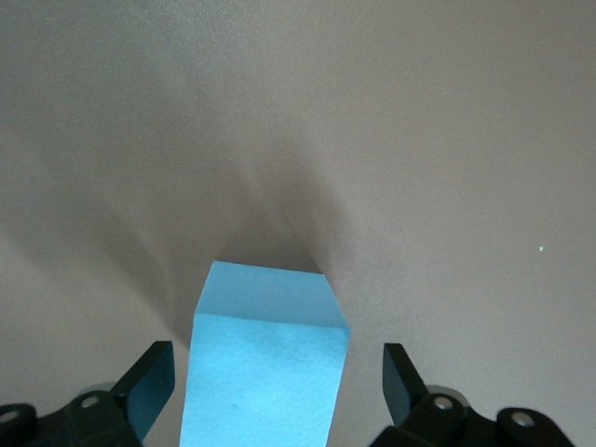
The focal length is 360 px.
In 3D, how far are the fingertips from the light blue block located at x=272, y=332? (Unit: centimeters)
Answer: 4.0 cm
